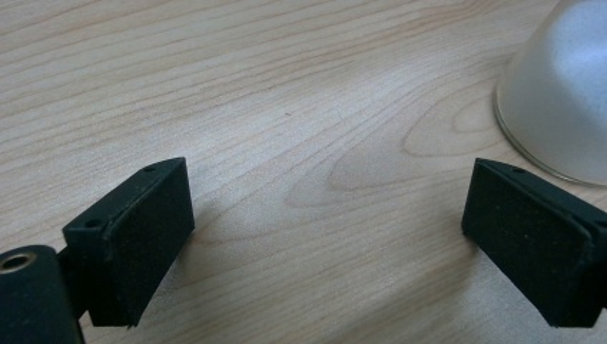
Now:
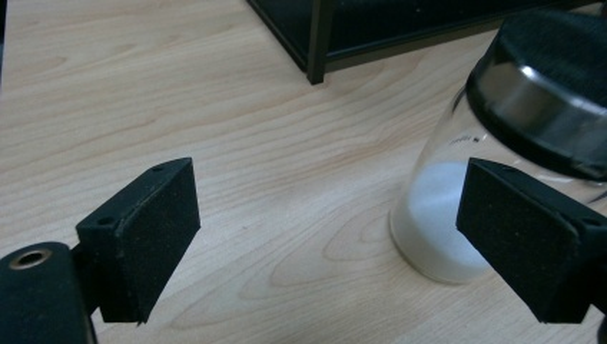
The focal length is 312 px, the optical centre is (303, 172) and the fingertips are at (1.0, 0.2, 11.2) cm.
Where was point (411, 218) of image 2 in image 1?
[558, 80]
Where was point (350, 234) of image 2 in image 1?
[437, 121]
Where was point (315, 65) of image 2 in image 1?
out of view
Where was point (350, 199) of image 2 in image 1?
[434, 77]
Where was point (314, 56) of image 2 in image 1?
out of view
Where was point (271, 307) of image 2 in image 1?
[332, 217]
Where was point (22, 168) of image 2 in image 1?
out of view
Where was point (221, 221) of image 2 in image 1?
[253, 106]
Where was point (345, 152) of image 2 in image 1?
[422, 17]
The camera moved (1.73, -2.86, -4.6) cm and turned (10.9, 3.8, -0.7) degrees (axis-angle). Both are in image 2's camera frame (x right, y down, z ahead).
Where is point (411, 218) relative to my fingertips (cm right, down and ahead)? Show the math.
Same point in image 1: (558, 80)
Lens distortion: small
Corrected for the turn = (558, 80) rotated by (-10.9, -3.8, 0.7) degrees = (518, 147)
Shift in x = 518 - 411 = 107 px
Pixels from centre = 518 - 303 = 215 px
Depth = (focal length * move right - pixels from centre * move ahead) / shift = (312 * 1.73 - 215 * (-4.6)) / 107 = (539.76 - (-989)) / 107 = 1528.76 / 107 = 14.3 cm
Right of the camera = (x - centre x) * depth / focal length = (411 - 303) * 14.3 / 312 = 5.0 cm
Down from the camera = (y - centre y) * depth / focal length = (218 - 172) * 14.3 / 312 = 2.1 cm
From the fingertips = (right, down, depth) - fingertips = (5.0, 2.1, 14.3) - (1.0, 0.2, 11.2) = (4.0, 1.9, 3.1) cm
Between the fingers? no
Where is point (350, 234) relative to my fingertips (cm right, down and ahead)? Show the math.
Same point in image 1: (437, 121)
Lens distortion: small
Corrected for the turn = (437, 121) rotated by (-10.9, -3.8, 0.7) degrees = (412, 183)
Shift in x = 412 - 350 = 62 px
Pixels from centre = 412 - 303 = 109 px
Depth = (focal length * move right - pixels from centre * move ahead) / shift = (312 * 1.73 - 109 * (-4.6)) / 62 = (539.76 - (-501.4)) / 62 = 1041.16 / 62 = 16.8 cm
Right of the camera = (x - centre x) * depth / focal length = (350 - 303) * 16.8 / 312 = 2.5 cm
Down from the camera = (y - centre y) * depth / focal length = (234 - 172) * 16.8 / 312 = 3.3 cm
From the fingertips = (right, down, depth) - fingertips = (2.5, 3.3, 16.8) - (1.0, 0.2, 11.2) = (1.5, 3.1, 5.6) cm
Between the fingers? no
